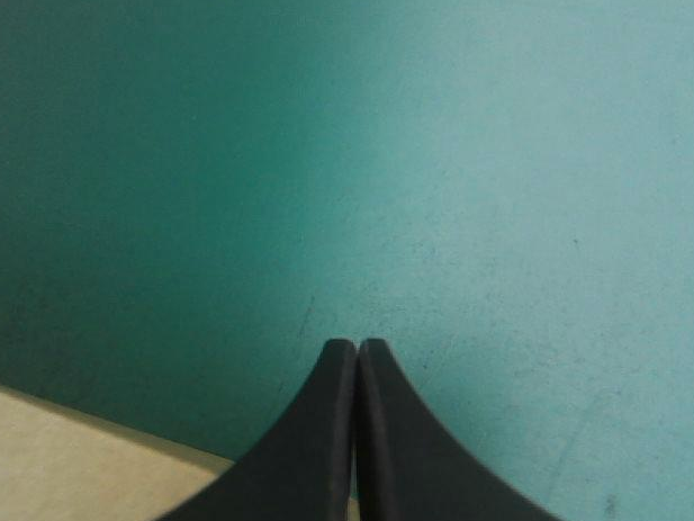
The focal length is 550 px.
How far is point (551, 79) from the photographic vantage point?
1.204 feet

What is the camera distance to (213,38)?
1.359 feet

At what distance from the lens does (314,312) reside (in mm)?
357

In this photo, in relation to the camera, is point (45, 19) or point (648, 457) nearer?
point (648, 457)

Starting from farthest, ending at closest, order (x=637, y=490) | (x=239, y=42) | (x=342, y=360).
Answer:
(x=239, y=42)
(x=637, y=490)
(x=342, y=360)

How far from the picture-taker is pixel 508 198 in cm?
35.2

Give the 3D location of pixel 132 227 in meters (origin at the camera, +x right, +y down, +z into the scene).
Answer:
(-0.150, -0.023, 0.389)

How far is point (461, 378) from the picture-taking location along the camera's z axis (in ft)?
1.095

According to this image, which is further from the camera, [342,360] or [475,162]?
[475,162]

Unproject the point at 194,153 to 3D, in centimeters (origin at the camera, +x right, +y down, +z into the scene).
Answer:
(-10.9, -7.6, 39.5)

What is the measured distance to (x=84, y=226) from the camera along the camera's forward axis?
1.296ft

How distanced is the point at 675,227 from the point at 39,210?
423 mm

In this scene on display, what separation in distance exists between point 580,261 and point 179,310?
25.6cm

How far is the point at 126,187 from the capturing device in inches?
15.61

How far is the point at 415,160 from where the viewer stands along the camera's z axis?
0.368 m

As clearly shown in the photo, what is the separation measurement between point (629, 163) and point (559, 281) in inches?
3.47

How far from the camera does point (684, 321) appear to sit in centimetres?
32.2

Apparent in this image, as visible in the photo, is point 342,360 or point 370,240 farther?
point 370,240

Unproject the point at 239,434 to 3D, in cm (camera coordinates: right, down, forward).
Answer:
(-6.6, 10.7, 34.8)

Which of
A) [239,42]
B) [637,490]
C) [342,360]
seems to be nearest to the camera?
[342,360]

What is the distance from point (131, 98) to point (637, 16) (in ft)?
1.187

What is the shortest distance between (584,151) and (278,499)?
0.342 metres

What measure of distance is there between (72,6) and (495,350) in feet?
1.361
